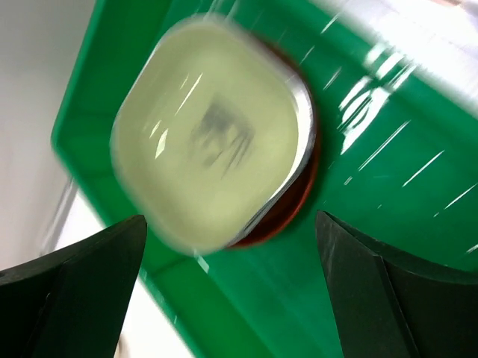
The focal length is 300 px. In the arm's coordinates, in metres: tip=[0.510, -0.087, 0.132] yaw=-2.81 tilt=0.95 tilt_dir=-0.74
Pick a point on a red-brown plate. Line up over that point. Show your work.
Red-brown plate: at (299, 203)
Going straight down, the gripper lands at: (271, 206)
Gap right in the image ~ 0.005 m
Gap up in the image ~ -0.002 m
Image right, in the arm's axes = (cos(yaw), sin(yaw)) = (cos(-2.81), sin(-2.81)) = (-0.946, -0.326)
Image up, in the arm's axes = (-sin(yaw), cos(yaw)) = (0.326, -0.946)
Move = gap right * image right + gap up * image up = 0.005 * (-0.946, -0.326) + (-0.002) * (0.326, -0.946) = (-0.005, 0.000) m
New position = tip + move = (0.510, -0.087) + (-0.005, 0.000) = (0.505, -0.087) m
Distance to move = sqrt((-0.005)**2 + 0.000**2) = 0.005 m
Lined up to begin with (within 0.02 m)? 0.005 < 0.02, so yes
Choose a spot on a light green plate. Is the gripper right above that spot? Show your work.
Light green plate: at (209, 126)
Going straight down, the gripper lands at: (271, 206)
Gap right in the image ~ -0.065 m
Gap up in the image ~ 0.056 m
Image right, in the arm's axes = (cos(yaw), sin(yaw)) = (cos(-2.81), sin(-2.81)) = (-0.946, -0.326)
Image up, in the arm's axes = (-sin(yaw), cos(yaw)) = (0.326, -0.946)
Move = gap right * image right + gap up * image up = -0.065 * (-0.946, -0.326) + 0.056 * (0.326, -0.946) = (0.080, -0.032) m
New position = tip + move = (0.510, -0.087) + (0.080, -0.032) = (0.590, -0.119) m
Distance to move = sqrt(0.080**2 + (-0.032)**2) = 0.086 m
Lined up (within 0.02 m)? 0.086 >= 0.02, so no
